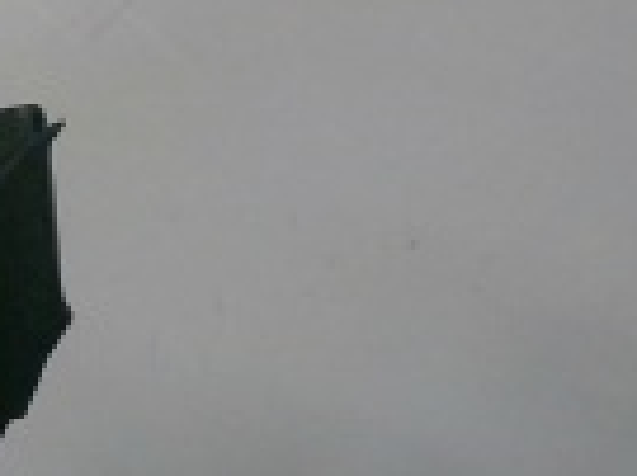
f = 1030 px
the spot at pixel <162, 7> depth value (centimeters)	25.0
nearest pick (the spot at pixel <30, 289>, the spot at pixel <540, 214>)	spot at pixel <30, 289>
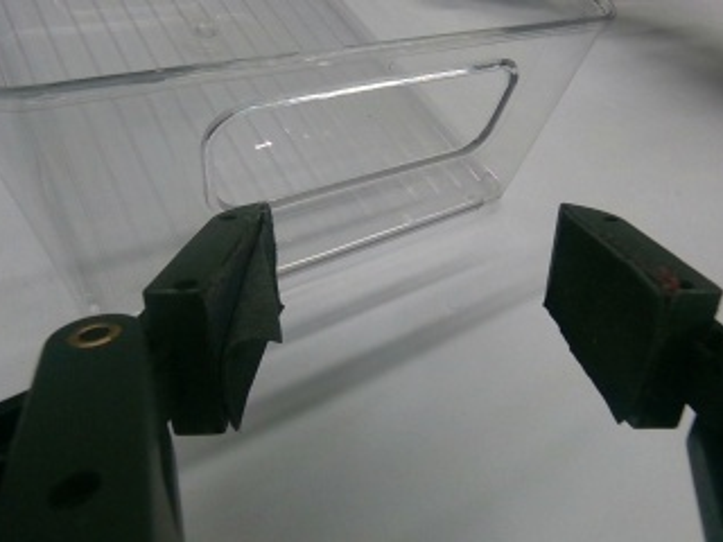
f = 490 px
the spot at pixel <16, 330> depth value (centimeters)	13.5
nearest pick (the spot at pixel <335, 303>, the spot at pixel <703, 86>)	spot at pixel <335, 303>
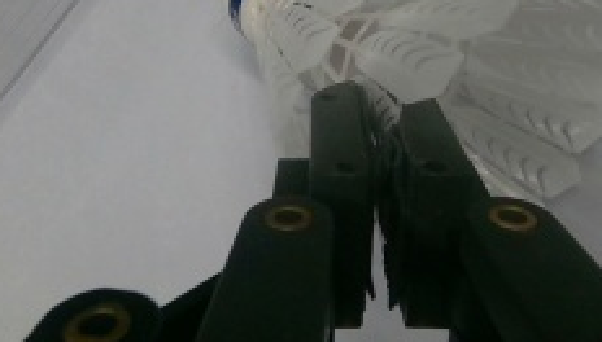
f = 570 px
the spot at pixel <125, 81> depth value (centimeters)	18.6
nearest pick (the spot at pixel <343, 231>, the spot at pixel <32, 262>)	spot at pixel <343, 231>
